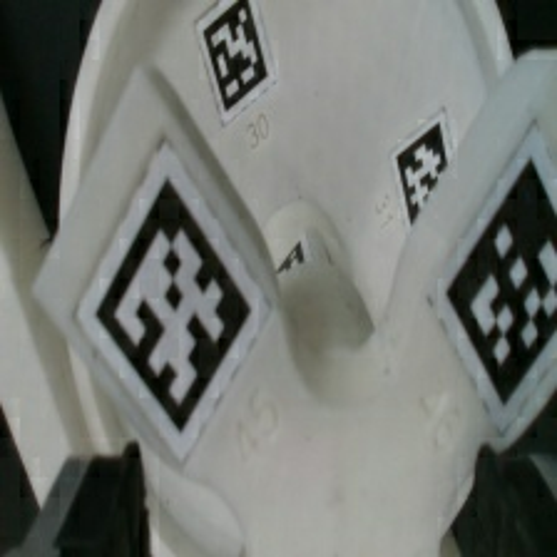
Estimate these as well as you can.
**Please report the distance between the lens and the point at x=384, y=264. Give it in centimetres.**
18.3 cm

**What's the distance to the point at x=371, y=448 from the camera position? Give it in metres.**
0.068 m

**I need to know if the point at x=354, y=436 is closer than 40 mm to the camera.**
No

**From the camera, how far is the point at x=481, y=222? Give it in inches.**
2.4 in

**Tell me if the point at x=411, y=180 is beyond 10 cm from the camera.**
Yes

